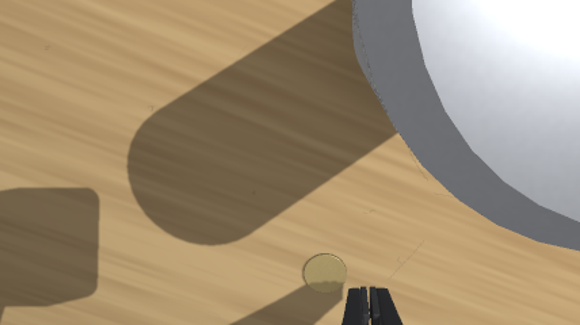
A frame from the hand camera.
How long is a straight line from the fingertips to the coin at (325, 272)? 31 millimetres
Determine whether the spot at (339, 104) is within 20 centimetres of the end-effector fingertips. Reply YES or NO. YES
